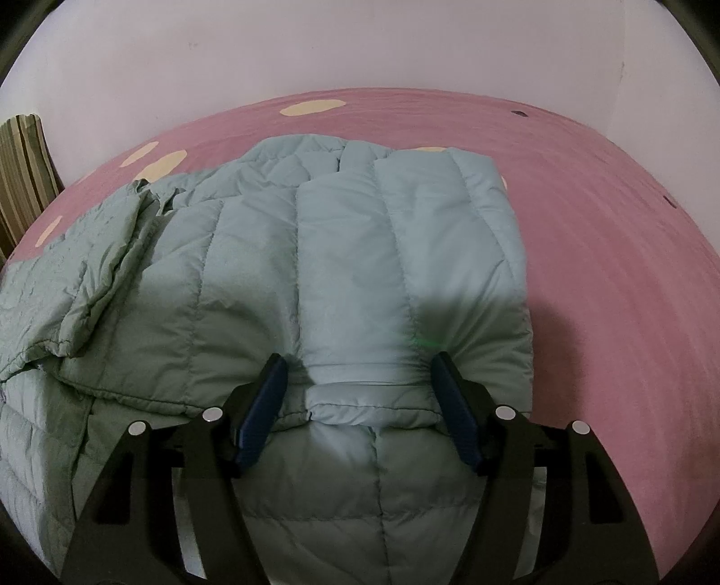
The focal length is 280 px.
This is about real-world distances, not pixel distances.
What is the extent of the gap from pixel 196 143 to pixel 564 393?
1.761ft

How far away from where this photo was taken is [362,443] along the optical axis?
0.092 metres

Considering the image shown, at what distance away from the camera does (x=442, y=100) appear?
41.2 cm

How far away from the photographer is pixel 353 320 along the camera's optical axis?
0.124 m

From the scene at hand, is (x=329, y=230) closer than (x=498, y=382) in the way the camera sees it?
No

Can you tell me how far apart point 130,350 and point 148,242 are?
87 mm

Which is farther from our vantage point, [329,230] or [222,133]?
[222,133]

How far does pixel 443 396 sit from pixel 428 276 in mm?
60

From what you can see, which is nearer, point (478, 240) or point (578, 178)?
point (478, 240)

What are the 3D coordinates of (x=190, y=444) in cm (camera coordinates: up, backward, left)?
(-4.2, -5.7, 4.8)

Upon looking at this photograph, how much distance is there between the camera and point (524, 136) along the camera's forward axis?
313 millimetres

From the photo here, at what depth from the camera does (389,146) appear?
26.4 cm

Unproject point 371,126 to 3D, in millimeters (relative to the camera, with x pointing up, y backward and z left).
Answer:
(213, -308, -11)

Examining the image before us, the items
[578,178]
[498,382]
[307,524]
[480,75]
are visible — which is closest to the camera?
[307,524]

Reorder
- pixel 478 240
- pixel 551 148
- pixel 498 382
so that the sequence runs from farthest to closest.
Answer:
pixel 551 148 > pixel 478 240 > pixel 498 382

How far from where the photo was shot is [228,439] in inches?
2.57

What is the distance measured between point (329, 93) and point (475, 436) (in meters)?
0.601

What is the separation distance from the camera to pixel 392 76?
474 millimetres

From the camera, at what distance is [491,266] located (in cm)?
12.9

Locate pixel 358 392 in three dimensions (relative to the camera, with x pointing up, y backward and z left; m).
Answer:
(-0.039, -0.104, 0.002)

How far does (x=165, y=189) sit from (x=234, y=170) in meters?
0.089

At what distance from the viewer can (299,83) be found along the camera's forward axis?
482 millimetres

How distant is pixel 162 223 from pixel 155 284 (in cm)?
7.2
